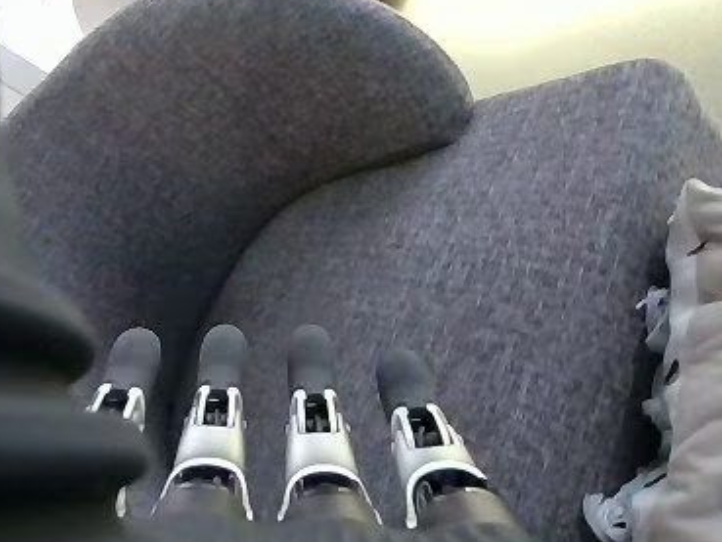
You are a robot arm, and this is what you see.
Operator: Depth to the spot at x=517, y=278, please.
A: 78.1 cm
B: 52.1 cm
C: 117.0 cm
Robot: B
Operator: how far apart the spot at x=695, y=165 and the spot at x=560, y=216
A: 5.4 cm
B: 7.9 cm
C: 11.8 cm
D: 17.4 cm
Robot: C
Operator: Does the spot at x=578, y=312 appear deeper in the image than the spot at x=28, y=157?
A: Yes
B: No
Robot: B
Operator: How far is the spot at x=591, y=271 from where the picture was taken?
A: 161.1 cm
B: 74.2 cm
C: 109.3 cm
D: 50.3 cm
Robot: D
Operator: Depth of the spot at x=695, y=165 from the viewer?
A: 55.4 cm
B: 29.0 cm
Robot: A
